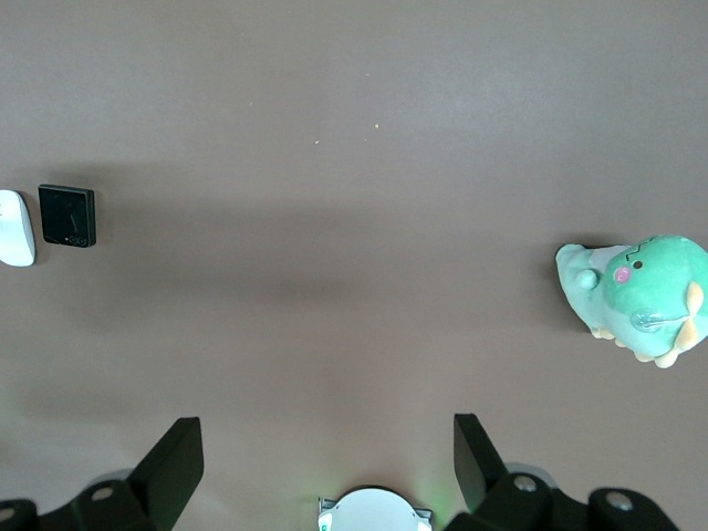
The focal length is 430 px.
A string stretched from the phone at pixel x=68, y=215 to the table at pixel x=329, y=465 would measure 55.1 centimetres.
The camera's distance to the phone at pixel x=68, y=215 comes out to 60.0 centimetres.
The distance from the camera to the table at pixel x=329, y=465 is 70.6 centimetres.
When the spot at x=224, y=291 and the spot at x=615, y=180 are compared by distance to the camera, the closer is the spot at x=615, y=180.
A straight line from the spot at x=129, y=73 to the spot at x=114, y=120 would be 6.6 centimetres long.
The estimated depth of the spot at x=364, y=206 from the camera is 58.1 centimetres.
